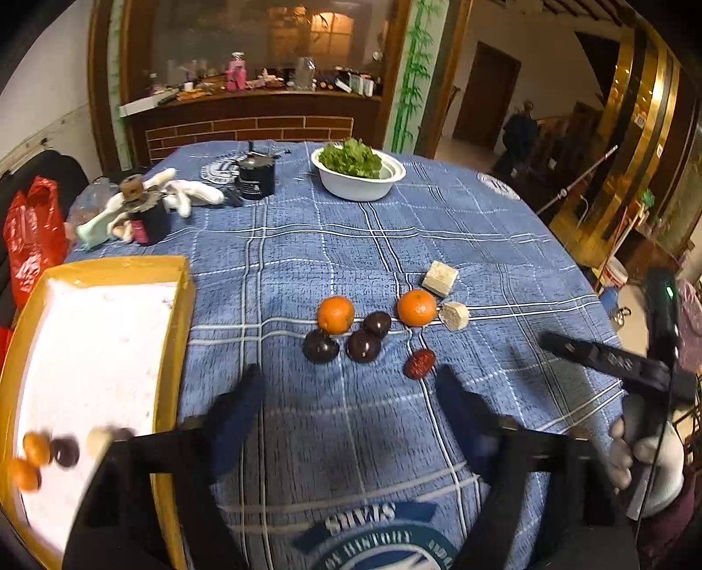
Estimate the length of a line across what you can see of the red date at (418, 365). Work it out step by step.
Real span ~ 2.8 cm
Edges: (410, 378), (428, 349)
Apparent span = sqrt((428 - 410)**2 + (378 - 349)**2) = 34 px
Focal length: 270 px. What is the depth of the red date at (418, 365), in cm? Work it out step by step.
Distance = focal length * real span / apparent span = 270 * 2.8 / 34 = 22.2 cm
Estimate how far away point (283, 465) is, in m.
0.155
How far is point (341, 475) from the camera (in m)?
0.157
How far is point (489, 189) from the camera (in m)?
0.530
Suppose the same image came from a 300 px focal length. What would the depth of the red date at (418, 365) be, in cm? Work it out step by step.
Distance = focal length * real span / apparent span = 300 * 2.8 / 34 = 24.7 cm
